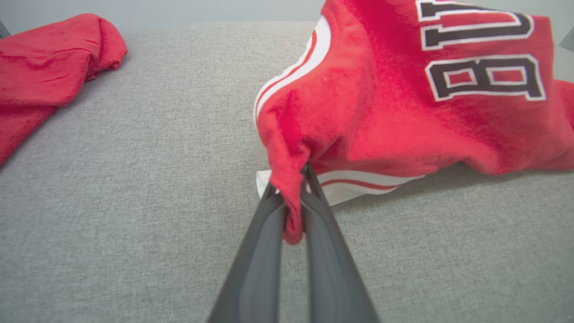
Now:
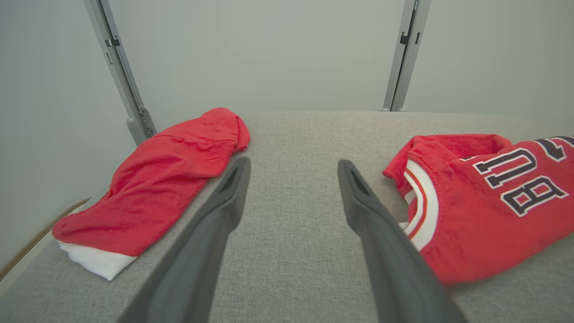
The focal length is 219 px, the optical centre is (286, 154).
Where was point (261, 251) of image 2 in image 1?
[119, 198]
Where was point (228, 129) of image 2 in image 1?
[83, 36]
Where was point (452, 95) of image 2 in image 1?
hidden
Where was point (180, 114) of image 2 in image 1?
hidden
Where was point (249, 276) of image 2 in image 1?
[97, 235]
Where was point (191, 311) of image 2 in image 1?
on the gripper
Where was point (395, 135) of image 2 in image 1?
hidden
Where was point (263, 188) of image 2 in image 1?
[136, 113]
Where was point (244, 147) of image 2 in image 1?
[115, 62]
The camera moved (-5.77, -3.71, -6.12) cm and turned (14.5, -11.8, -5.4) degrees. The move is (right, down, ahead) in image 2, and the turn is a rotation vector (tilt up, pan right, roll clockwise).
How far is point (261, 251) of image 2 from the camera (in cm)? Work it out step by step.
Match in image 1: (119, 198)
Lens distortion: small
Corrected for the turn = (119, 198) rotated by (-14.5, 11.8, 5.4) degrees = (167, 237)
Shift in x = 167 - 261 = -94 px
Pixels from centre = 167 - 286 = -119 px
Depth = (focal length * move right - pixels from centre * move ahead) / shift = (219 * (-5.77) - (-119) * (-6.12)) / (-94) = (-1263.63 - 728.28) / (-94) = -1991.91 / (-94) = 21.2 cm
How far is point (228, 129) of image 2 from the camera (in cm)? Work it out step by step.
Match in image 1: (83, 36)
Lens distortion: too large to triangulate
Depth ~ 32.8 cm
